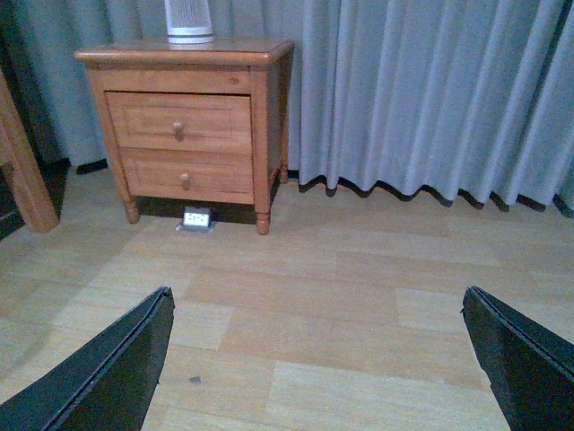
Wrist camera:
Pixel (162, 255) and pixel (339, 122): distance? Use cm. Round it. 65 cm
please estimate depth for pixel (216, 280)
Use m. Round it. 0.91 m
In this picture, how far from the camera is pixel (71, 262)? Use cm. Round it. 97 cm
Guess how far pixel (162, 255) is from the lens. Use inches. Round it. 39 in
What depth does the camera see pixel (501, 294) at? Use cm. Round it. 88 cm
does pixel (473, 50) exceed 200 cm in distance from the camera no
